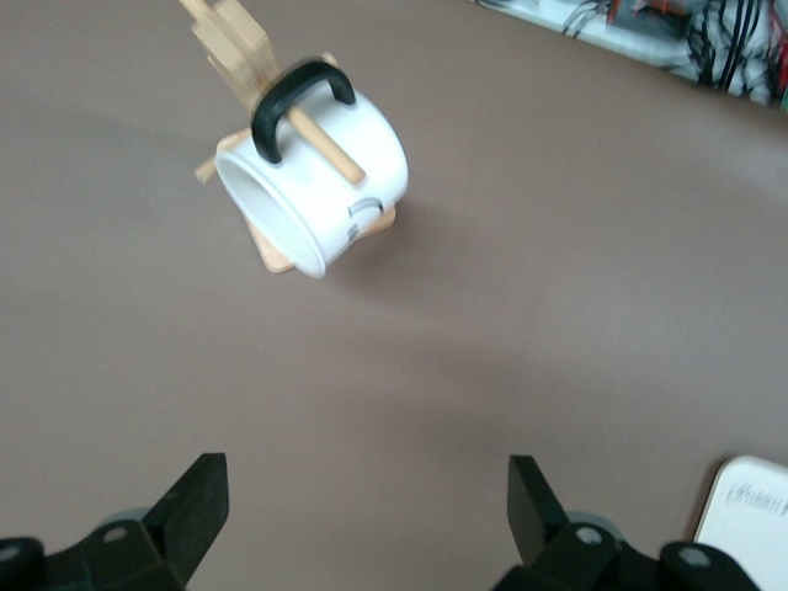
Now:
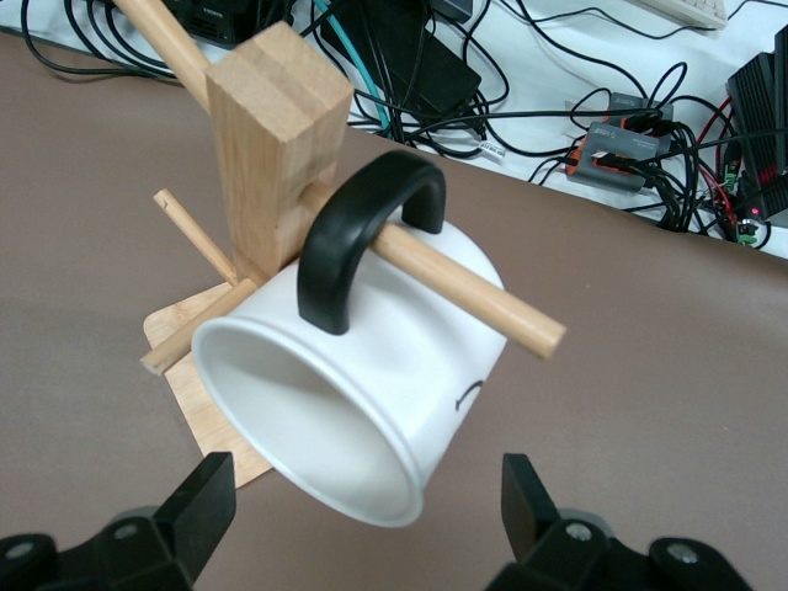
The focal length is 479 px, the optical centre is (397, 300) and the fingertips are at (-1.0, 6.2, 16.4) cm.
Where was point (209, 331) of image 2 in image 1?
[219, 160]
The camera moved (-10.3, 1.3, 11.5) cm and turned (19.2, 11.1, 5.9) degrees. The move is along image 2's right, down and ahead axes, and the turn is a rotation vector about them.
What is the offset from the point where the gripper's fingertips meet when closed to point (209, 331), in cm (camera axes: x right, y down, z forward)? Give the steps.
Same point in image 1: (219, 160)
Lens distortion: small
With the camera's turn undone = (219, 160) rotated by (-19.2, -11.1, -5.9) degrees = (106, 344)
Shift in x = 106 - 209 = -103 px
Pixels from centre = 106 - 397 = -291 px
Depth = (focal length * move right - pixels from centre * move ahead) / shift = (479 * (-10.3) - (-291) * 11.5) / (-103) = (-4933.7 - (-3346.5)) / (-103) = -1587.2 / (-103) = 15.4 cm
Right of the camera = (x - centre x) * depth / focal length = (209 - 397) * 15.4 / 479 = -6.0 cm
Down from the camera = (y - centre y) * depth / focal length = (331 - 300) * 15.4 / 479 = 1.0 cm
Offset = (right, down, depth) - fingertips = (-6.0, 1.0, 15.4) - (-1.0, 6.2, 16.4) = (-5.0, -5.2, -1.0) cm
Between the fingers? no
